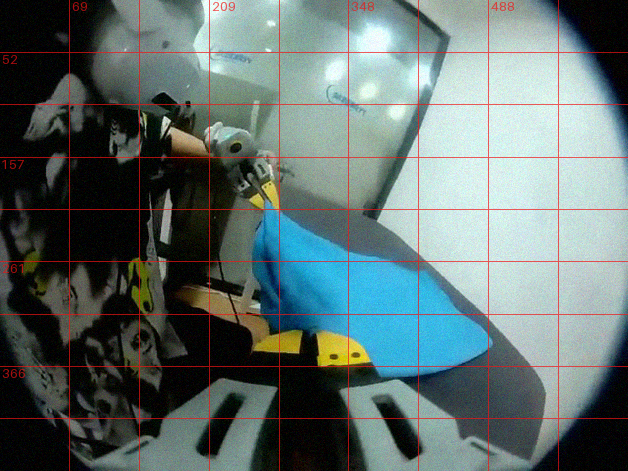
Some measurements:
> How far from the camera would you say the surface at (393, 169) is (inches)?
44.5
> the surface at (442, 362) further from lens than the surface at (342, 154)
no
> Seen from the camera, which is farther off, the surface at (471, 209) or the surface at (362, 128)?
surface at (362, 128)
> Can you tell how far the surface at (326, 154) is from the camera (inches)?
40.8
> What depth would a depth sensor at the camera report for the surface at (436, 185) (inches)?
33.4
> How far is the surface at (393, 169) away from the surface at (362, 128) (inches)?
12.4
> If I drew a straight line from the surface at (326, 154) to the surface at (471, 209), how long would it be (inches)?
29.8
